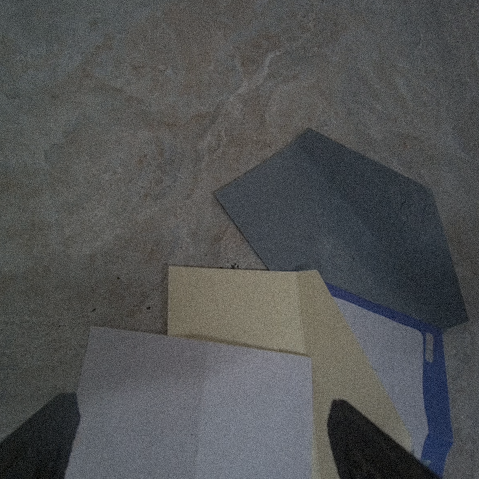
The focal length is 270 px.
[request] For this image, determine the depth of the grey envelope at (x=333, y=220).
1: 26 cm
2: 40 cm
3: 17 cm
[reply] 1
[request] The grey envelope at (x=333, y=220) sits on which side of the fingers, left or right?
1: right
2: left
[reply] 1
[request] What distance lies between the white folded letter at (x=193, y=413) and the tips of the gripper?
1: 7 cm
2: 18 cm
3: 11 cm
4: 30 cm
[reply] 3
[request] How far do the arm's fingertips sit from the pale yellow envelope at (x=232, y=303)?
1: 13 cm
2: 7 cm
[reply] 1
